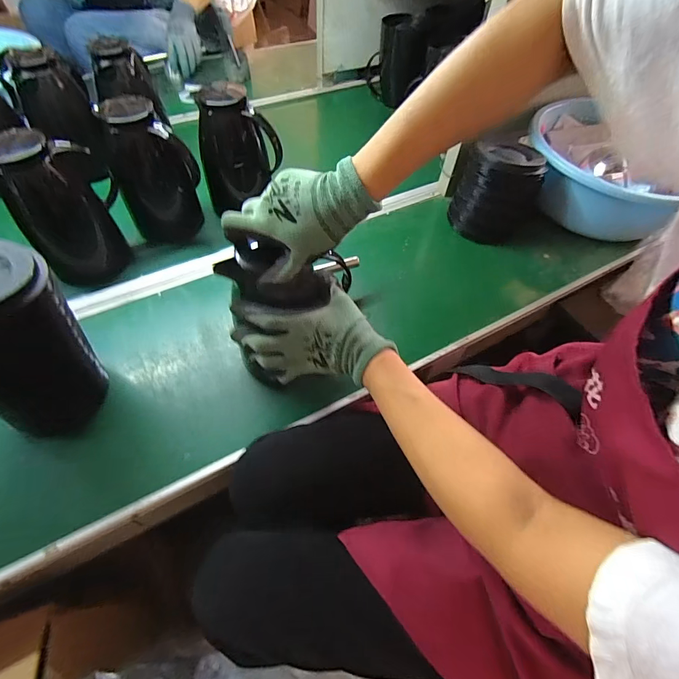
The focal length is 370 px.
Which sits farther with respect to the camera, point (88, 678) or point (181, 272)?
point (181, 272)

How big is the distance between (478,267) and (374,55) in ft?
2.544

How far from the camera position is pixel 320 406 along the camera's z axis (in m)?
0.537

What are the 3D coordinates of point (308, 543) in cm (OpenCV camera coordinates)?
(-3.5, 23.0, 41.6)

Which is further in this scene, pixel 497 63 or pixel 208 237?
pixel 208 237

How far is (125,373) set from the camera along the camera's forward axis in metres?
0.550

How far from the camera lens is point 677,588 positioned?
0.176 meters

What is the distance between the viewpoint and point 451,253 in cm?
72.9

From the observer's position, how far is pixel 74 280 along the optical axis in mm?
647

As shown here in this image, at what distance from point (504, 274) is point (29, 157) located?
77.4cm

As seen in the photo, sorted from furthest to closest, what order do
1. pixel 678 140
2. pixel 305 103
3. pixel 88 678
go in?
pixel 305 103 → pixel 88 678 → pixel 678 140

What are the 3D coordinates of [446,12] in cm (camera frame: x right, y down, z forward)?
(28.4, -86.4, 97.5)

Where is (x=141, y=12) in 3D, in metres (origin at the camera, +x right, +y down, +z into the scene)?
(-0.606, -1.002, 1.131)

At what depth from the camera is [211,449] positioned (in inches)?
19.29

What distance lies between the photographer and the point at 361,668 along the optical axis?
0.370 m

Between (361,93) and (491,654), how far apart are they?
132.5cm

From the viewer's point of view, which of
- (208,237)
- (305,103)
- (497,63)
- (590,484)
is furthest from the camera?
(305,103)

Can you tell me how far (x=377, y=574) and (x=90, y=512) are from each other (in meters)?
0.347

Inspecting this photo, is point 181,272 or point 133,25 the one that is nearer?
point 181,272

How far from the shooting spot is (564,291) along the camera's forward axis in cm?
68.9

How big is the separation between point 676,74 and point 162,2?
1536 mm

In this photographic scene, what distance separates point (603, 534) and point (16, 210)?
81.6cm

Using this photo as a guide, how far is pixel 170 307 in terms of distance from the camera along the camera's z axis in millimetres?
626
